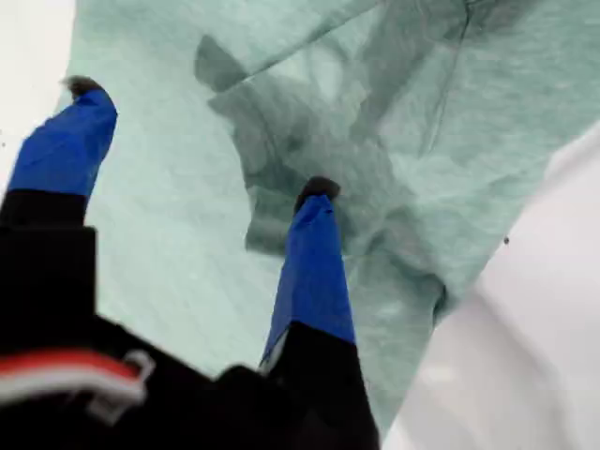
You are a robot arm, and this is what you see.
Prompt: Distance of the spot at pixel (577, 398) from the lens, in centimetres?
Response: Approx. 17.5 centimetres

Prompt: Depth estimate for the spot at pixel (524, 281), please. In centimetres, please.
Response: Approx. 16.7 centimetres

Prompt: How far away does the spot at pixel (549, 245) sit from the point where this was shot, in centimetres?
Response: Approx. 15.9 centimetres

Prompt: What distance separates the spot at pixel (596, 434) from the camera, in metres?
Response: Approx. 0.177 metres

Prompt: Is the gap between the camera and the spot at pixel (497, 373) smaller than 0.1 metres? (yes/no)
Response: No

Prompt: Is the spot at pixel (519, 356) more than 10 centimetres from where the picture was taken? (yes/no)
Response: Yes

